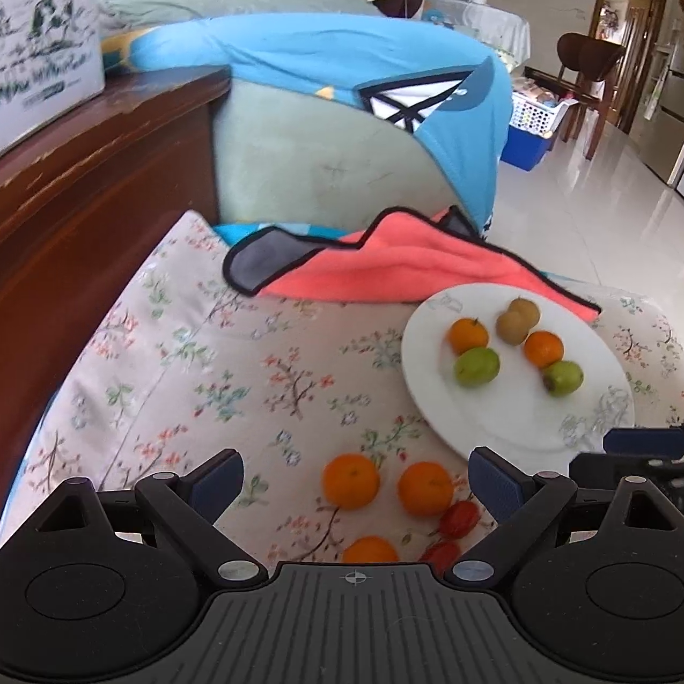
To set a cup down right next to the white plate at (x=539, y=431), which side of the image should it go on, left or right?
right
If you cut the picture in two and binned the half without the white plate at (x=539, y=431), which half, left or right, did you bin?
left
